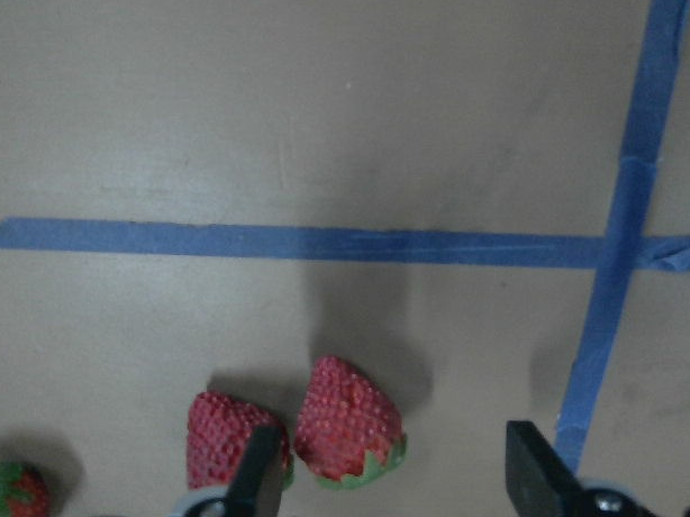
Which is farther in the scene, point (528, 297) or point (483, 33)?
point (528, 297)

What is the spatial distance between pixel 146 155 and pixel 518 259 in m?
0.106

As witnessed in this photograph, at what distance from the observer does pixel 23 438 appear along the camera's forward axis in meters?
0.182

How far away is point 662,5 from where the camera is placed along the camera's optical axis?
0.394ft

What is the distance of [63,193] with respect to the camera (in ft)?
0.479

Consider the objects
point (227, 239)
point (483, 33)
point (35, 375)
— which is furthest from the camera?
point (35, 375)

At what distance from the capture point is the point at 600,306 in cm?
15.1

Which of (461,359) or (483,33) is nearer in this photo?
(483,33)

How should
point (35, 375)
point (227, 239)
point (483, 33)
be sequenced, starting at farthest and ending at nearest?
1. point (35, 375)
2. point (227, 239)
3. point (483, 33)

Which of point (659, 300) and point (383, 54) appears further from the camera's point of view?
point (659, 300)

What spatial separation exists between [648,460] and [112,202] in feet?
0.615

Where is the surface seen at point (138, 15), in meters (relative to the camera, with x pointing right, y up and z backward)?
(-0.050, 0.059, -0.127)

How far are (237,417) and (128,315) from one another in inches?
1.80

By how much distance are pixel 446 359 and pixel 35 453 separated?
0.147 metres

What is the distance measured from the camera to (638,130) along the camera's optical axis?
13.1cm

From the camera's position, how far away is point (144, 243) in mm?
151

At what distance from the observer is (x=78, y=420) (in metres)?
0.178

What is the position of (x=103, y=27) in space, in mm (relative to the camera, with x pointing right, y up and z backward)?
(-59, 57, -129)

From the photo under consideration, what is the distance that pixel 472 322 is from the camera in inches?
6.11

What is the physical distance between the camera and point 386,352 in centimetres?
16.1

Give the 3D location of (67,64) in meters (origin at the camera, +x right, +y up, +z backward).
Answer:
(-0.070, 0.049, -0.132)

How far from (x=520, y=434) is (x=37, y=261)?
147 mm

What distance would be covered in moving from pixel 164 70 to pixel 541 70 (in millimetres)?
94
